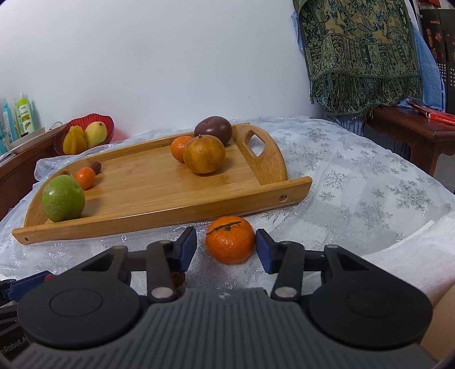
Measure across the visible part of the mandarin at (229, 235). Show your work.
Physical size ≈ 3.7 cm
Endpoints: (229, 215), (229, 264)
Size in pixels = 264 - 215 = 49 px
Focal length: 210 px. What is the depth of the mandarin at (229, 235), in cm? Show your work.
Depth = focal length · physical size / size in pixels = 210 · 3.7 / 49 = 15.9 cm
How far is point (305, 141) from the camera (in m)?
0.347
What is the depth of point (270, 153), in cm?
23.9
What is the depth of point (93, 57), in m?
0.555
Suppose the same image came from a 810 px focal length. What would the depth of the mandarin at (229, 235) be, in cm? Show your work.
Depth = focal length · physical size / size in pixels = 810 · 3.7 / 49 = 61.2 cm
